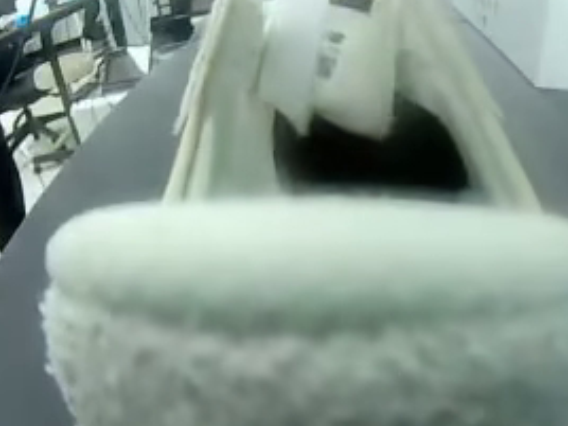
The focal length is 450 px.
The estimated depth of pixel (191, 5) from the camera is 313 cm.
Relative to the camera, pixel (291, 295) sits at a depth of 4 cm.
The estimated depth of pixel (367, 376) from the camera is 4 cm.
Judging by eye, pixel (11, 416) is 14 cm from the camera.
Of pixel (270, 299) and pixel (41, 66), the one in front from the camera's view is pixel (270, 299).
Measured from the camera, pixel (13, 342) is 17 cm away.
